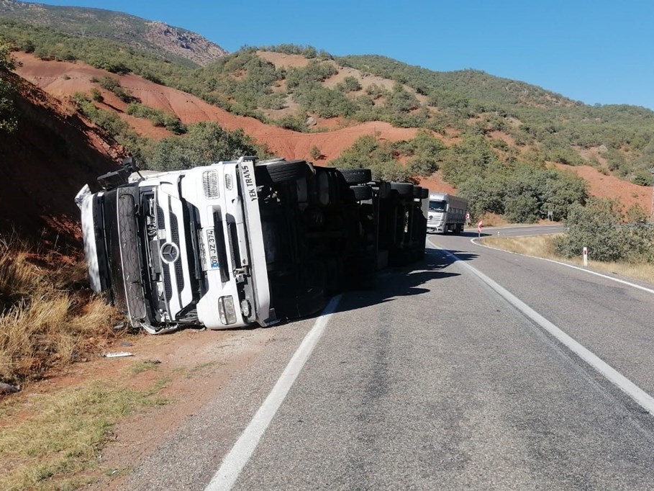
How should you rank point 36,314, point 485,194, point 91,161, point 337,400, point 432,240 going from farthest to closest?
point 485,194, point 432,240, point 91,161, point 36,314, point 337,400

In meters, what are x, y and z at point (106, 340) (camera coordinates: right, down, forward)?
(-3.07, 1.33, 8.62)

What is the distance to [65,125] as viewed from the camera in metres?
16.0

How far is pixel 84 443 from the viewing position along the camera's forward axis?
4.85 m

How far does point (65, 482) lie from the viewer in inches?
166

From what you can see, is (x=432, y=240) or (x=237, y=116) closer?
(x=432, y=240)

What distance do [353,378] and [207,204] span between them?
139 inches

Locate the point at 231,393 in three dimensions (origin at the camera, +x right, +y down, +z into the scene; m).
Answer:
(-0.94, 1.46, 6.05)

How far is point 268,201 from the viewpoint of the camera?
30.6ft

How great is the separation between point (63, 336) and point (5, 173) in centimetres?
559

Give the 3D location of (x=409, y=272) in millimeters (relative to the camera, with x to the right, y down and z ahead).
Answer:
(2212, 726, 16238)

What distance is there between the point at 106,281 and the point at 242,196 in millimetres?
2589

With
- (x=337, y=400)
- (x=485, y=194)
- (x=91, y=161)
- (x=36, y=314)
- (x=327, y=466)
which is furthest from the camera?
(x=485, y=194)

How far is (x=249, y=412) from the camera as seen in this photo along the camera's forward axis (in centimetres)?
540

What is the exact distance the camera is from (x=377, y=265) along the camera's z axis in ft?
49.8

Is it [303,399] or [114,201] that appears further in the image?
[114,201]

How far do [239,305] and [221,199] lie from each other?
59.0 inches

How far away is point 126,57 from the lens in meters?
79.4

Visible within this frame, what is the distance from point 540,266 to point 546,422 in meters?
14.9

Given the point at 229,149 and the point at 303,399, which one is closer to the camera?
the point at 303,399

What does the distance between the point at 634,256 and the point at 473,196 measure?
1432 inches

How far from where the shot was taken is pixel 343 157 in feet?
224

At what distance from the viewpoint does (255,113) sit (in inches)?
3107
